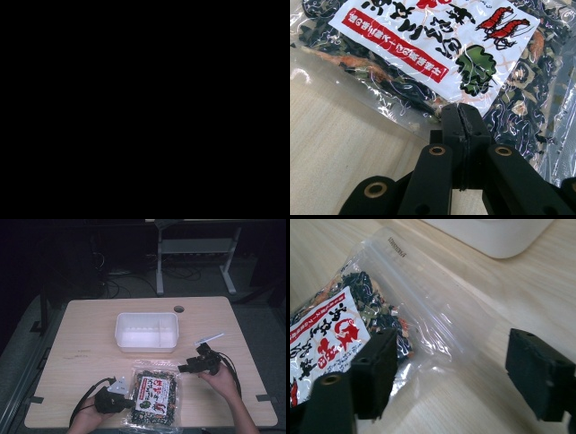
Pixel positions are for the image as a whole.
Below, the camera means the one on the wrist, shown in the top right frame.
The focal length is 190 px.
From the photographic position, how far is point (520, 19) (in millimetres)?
146

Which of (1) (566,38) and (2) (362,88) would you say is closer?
(2) (362,88)

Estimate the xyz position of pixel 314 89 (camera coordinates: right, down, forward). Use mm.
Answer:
(-79, -12, 132)

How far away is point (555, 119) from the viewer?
0.416 feet

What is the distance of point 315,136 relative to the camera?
0.400ft

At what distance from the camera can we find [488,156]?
0.070m

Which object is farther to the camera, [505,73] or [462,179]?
[505,73]

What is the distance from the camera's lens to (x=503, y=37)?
0.452 feet

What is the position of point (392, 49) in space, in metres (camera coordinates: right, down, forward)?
(-0.026, -0.038, 0.127)

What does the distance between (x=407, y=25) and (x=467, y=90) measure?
61mm

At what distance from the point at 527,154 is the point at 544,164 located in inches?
0.51

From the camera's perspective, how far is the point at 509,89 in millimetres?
124

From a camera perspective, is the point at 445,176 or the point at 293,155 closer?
the point at 445,176

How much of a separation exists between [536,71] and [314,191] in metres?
0.159

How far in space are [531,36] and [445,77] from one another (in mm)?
77

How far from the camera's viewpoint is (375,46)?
0.127m

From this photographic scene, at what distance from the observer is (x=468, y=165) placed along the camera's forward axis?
0.079 metres
